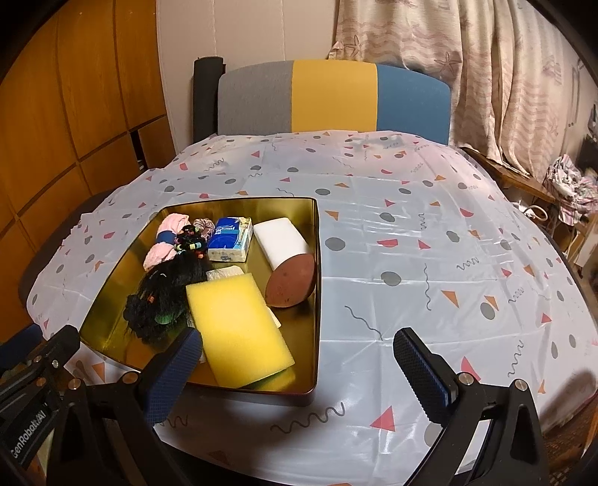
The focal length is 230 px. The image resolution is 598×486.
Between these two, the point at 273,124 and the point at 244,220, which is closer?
the point at 244,220

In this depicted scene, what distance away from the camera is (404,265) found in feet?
1.012

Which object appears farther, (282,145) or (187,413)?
(282,145)

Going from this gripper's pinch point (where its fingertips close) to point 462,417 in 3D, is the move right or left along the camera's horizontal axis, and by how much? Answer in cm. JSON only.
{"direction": "right", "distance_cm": 4.8}

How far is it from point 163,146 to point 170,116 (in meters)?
0.224

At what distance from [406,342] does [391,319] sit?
167mm

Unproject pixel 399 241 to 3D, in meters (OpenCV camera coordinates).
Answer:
(0.165, -0.031, 0.346)

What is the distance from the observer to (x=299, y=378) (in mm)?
198

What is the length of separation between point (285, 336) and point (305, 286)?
56mm

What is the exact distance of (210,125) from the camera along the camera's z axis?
3.252 ft

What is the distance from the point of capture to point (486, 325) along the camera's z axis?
22.4cm

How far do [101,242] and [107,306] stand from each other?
27.0cm

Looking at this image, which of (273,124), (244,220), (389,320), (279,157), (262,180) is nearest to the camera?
(389,320)

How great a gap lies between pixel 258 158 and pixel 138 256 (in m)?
0.449

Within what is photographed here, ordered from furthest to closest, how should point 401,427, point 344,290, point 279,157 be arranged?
point 279,157, point 344,290, point 401,427

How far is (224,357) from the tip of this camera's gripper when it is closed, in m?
0.081

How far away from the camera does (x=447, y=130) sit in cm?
77.3

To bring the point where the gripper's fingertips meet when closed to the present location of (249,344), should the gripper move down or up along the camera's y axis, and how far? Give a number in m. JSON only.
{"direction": "down", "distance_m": 0.032}

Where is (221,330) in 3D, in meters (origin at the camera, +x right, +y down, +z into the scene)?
(-0.063, 0.058, 0.178)

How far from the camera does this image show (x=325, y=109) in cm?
83.6

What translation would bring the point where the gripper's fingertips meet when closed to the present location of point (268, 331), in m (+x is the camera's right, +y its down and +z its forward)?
(-0.026, 0.024, 0.063)

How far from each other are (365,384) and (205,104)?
1.317m

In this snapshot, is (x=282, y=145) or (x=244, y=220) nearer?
(x=244, y=220)

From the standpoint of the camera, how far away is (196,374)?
197 mm

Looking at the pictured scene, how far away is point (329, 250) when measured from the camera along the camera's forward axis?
328 millimetres

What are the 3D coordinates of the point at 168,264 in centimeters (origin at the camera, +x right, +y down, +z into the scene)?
(-13.5, 0.4, 21.4)

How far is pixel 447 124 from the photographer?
75.8 cm
